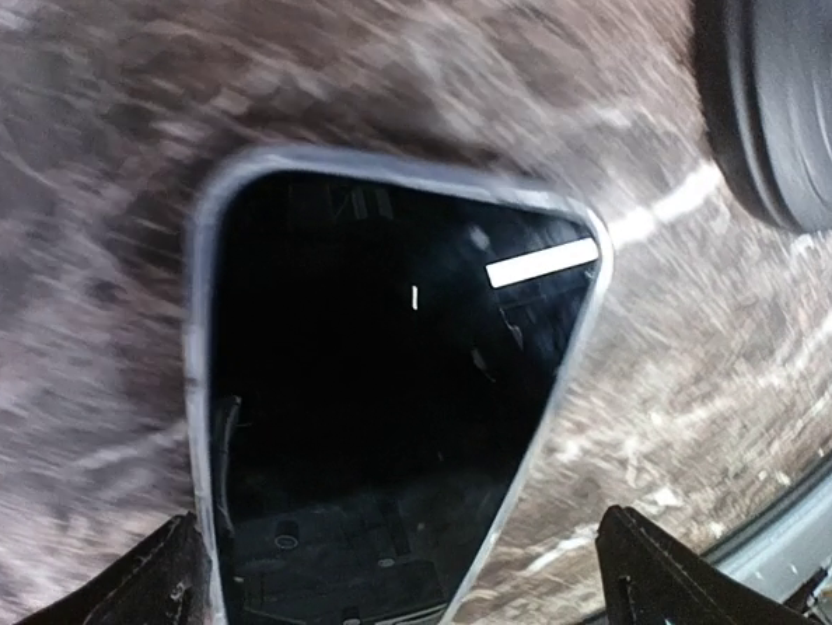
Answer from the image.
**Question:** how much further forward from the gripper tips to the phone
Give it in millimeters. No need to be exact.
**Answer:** 16 millimeters

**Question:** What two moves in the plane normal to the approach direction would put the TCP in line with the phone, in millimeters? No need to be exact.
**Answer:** Left by 6 millimeters, then up by 27 millimeters

